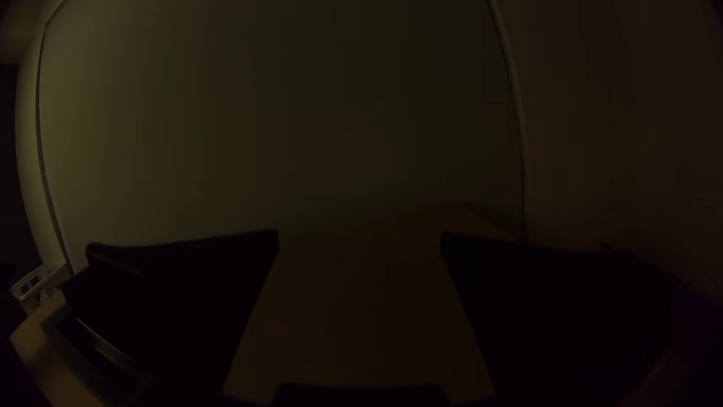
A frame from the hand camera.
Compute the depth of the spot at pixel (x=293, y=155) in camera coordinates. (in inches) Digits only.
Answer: 22.0
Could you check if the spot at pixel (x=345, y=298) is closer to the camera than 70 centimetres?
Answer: yes
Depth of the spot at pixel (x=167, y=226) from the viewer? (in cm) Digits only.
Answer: 55.2
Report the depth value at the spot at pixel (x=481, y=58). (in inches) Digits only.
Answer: 22.5
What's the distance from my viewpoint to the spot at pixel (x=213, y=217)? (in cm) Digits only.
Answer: 56.2
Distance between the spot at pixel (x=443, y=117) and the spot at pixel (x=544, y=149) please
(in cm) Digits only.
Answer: 34.1
